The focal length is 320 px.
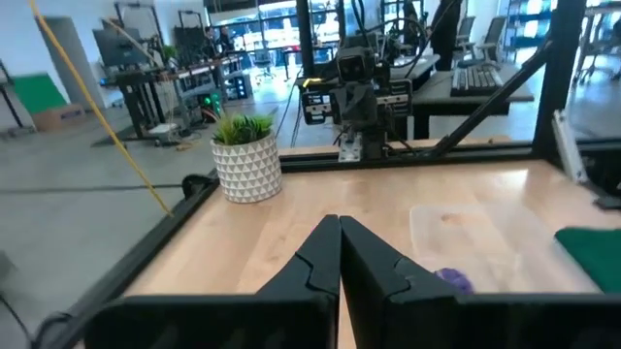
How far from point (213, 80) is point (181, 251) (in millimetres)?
5154

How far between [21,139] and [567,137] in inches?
282.51

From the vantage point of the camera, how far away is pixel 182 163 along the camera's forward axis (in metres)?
3.42

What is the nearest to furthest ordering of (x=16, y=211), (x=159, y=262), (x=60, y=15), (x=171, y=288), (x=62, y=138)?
(x=171, y=288)
(x=159, y=262)
(x=16, y=211)
(x=60, y=15)
(x=62, y=138)

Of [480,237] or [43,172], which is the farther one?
[43,172]

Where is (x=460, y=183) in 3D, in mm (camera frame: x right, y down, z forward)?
(289, 12, 614)

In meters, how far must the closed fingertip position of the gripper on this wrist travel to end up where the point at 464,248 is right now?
0.40

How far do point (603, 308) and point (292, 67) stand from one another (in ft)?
17.73

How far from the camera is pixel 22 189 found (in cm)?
321.1

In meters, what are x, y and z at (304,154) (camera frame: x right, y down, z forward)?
(-0.023, -0.059, 0.814)

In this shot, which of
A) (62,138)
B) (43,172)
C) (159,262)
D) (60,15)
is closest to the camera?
(159,262)

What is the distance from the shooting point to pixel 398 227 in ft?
1.66

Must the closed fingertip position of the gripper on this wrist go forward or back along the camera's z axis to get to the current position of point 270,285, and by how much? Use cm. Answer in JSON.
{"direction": "back", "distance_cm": 4.7}

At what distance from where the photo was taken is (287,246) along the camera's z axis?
0.49 meters

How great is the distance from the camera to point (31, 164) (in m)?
3.95

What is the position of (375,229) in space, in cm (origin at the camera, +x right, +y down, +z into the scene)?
(10.0, 8.4, 50.7)

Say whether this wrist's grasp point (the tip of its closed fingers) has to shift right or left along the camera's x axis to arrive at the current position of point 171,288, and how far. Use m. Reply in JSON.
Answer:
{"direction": "left", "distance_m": 0.206}

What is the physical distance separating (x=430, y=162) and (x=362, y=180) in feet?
0.55

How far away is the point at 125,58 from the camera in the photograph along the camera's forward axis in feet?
12.51

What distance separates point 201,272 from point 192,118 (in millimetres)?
4741

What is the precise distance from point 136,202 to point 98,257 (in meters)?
0.75

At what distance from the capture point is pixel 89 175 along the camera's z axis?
3368 millimetres

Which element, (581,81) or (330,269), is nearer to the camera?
(330,269)

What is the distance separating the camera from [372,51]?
0.51m

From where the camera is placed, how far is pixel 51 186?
10.453 feet

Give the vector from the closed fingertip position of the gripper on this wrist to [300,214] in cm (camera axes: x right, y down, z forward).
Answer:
(-3.3, 4.9, 46.3)

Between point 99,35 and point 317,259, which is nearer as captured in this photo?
point 317,259
